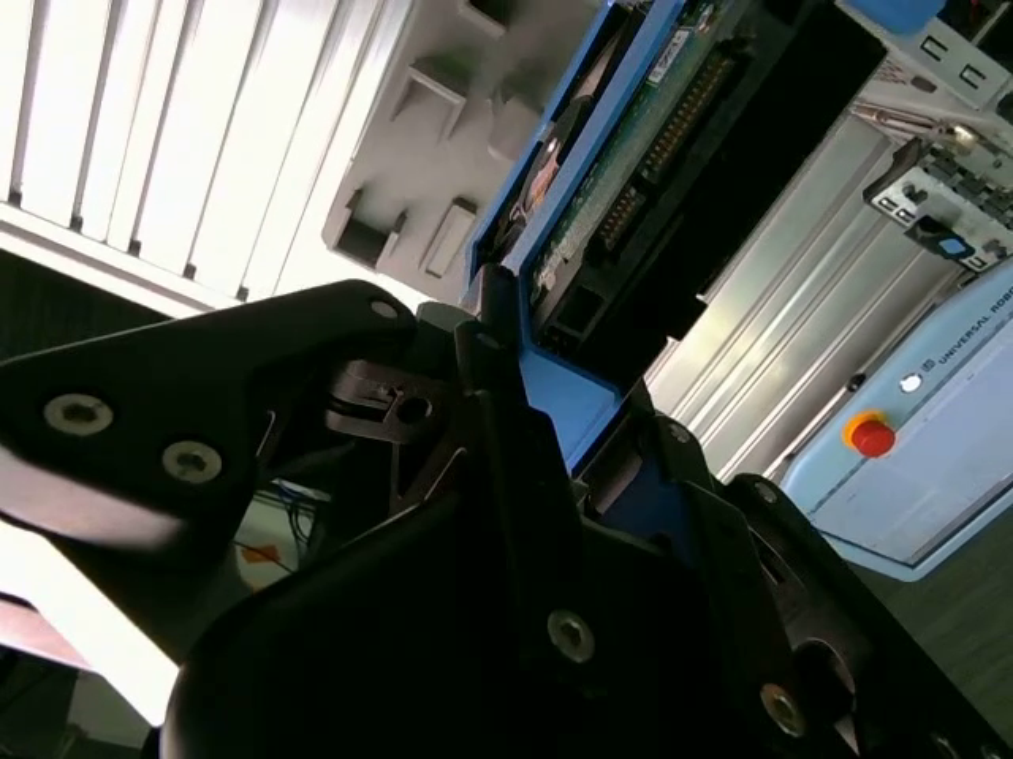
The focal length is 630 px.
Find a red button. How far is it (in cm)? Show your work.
Position in the image: (872, 435)
Edges: (853, 419), (886, 453)
Apparent size = √((886 − 853)² + (453 − 419)²) = 47 px
Real size ≈ 3.6 cm
Depth = focal length × real size / apparent size = 630 × 3.6 / 47 = 48.3 cm
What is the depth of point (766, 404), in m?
0.535
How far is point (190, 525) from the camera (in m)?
0.064
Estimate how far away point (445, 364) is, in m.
0.116
